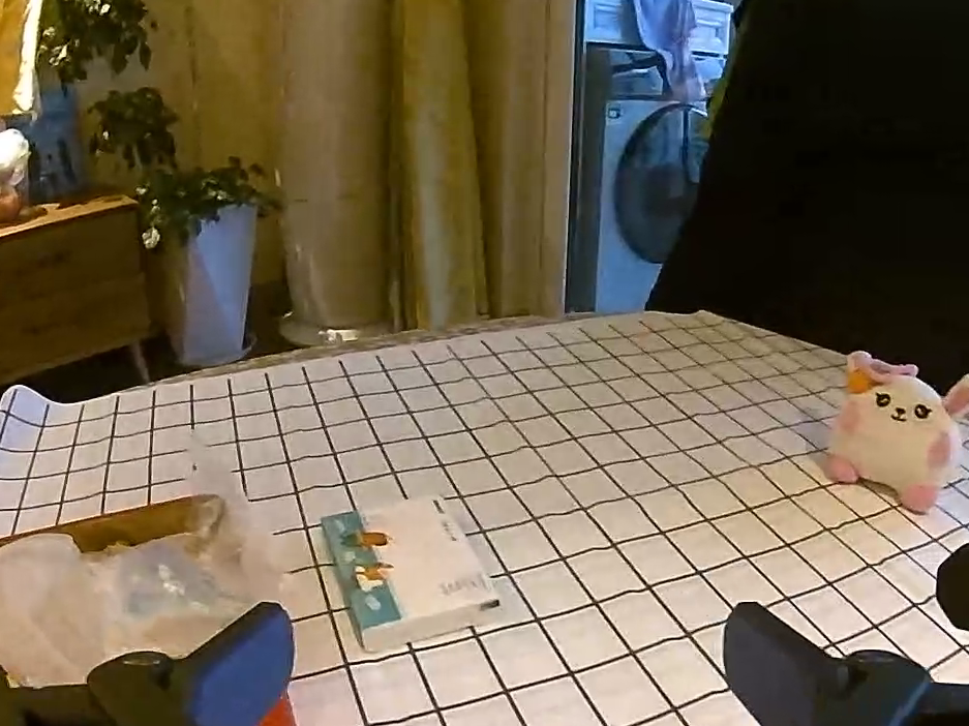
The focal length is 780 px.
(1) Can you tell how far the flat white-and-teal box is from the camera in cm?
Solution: 45.7cm
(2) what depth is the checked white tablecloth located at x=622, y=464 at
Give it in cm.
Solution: 61.5cm
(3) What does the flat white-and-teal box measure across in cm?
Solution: 8.8cm
